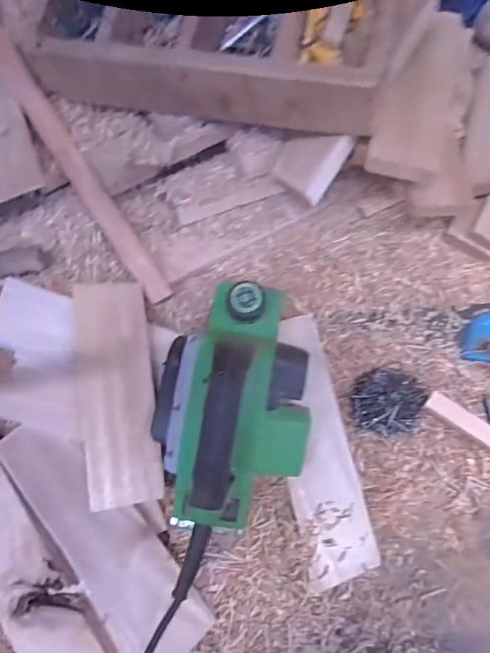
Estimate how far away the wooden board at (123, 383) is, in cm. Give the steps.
Opposite edges: (105, 283), (127, 507)
Real size ≈ 23.6 cm
Size in the image = sqrt((127 - 105)^2 + (507 - 283)^2) = 225 px
Focal length ≈ 470 px
Distance = focal length * real size / size in the image = 470 * 23.6 / 225 = 49.3 cm
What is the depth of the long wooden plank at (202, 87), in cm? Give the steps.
Opposite edges: (25, 60), (376, 97)
Real size ≈ 35.7 cm
Size in the image = sqrt((376 - 25)^2 + (97 - 60)^2) = 353 px
Distance = focal length * real size / size in the image = 470 * 35.7 / 353 = 47.5 cm
